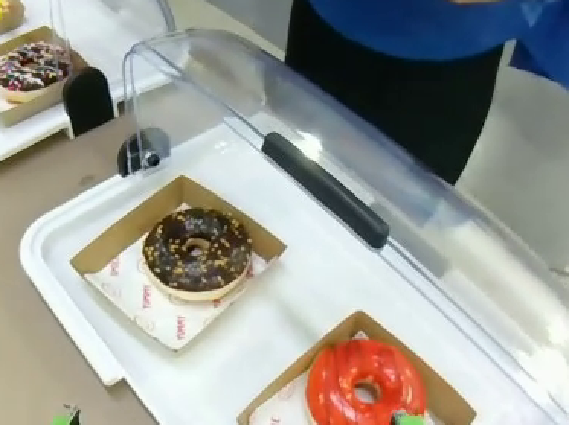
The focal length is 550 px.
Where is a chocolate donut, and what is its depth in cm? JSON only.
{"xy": [199, 249], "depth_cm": 47.8}
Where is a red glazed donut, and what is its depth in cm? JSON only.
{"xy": [351, 369], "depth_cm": 40.3}
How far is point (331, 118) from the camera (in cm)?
36.0
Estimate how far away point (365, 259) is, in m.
0.508
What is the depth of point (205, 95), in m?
0.358
